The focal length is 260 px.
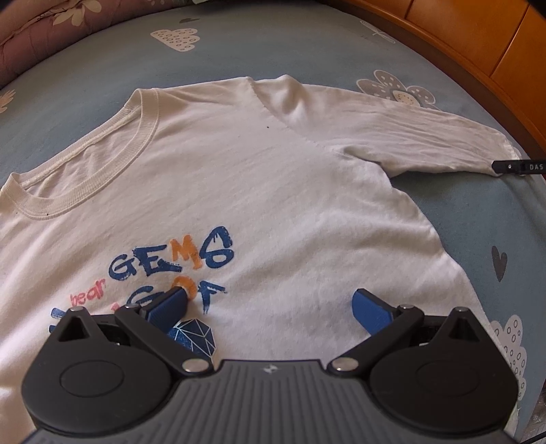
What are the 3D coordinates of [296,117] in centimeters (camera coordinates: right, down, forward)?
(2.4, -10.7, 22.4)

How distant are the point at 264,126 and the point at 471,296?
0.777 feet

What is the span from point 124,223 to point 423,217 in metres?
0.230

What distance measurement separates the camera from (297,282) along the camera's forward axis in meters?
0.154

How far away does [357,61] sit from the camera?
33.2 cm

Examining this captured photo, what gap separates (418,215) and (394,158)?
0.056 m

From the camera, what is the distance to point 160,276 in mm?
145

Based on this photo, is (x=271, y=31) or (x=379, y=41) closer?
(x=271, y=31)

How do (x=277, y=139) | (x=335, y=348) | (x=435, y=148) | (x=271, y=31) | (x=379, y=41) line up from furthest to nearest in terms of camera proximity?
1. (x=379, y=41)
2. (x=271, y=31)
3. (x=435, y=148)
4. (x=277, y=139)
5. (x=335, y=348)

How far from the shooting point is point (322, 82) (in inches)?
10.78

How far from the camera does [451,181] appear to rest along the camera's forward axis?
22.7 cm

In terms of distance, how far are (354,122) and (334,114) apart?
0.070 ft

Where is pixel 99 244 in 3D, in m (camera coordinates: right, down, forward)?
(-0.119, 0.010, 0.146)

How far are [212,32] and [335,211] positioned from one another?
1.193ft

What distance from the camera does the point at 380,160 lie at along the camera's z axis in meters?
0.199

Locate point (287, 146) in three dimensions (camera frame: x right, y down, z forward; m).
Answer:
(0.013, -0.069, 0.202)

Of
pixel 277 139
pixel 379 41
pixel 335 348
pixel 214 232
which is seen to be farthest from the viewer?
pixel 379 41

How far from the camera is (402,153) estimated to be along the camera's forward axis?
0.216 meters

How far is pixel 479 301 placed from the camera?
0.167m

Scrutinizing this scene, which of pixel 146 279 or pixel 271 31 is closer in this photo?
pixel 146 279

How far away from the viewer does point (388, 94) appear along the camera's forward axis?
0.970 ft

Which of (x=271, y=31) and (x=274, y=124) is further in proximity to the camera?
(x=271, y=31)

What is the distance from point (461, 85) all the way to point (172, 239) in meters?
0.684
